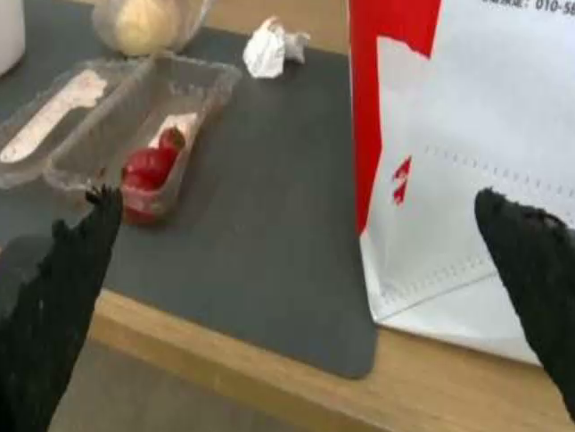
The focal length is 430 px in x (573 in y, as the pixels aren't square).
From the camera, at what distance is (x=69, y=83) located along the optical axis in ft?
1.462

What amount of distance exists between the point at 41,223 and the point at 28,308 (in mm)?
286

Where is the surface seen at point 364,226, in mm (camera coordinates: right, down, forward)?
(53, 5, 303)

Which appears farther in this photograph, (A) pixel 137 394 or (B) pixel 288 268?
(A) pixel 137 394

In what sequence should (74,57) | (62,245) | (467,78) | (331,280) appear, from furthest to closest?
(74,57) → (331,280) → (467,78) → (62,245)

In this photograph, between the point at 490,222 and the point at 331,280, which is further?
the point at 331,280

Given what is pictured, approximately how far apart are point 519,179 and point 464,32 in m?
0.064

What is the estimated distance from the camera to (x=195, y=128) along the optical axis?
0.375 metres

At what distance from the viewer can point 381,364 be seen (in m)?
0.276

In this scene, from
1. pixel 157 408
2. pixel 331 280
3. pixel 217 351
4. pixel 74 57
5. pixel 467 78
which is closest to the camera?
pixel 467 78

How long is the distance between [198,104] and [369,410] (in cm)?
30.1

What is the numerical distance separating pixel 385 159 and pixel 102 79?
326 mm

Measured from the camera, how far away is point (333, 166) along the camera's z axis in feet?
1.344

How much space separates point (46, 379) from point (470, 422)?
24.1cm

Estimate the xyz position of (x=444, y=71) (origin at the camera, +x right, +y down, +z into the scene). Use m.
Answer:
(0.080, -0.056, 0.225)

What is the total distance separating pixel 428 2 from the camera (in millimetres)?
219

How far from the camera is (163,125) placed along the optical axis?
42.2cm

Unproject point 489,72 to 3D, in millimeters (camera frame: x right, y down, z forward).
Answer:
(100, -53, 217)

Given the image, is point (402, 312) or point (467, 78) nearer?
point (467, 78)

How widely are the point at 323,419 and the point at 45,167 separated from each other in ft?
0.803

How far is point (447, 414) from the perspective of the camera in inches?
10.20

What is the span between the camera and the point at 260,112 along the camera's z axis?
1.522ft

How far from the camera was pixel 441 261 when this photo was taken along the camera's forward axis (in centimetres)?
26.0
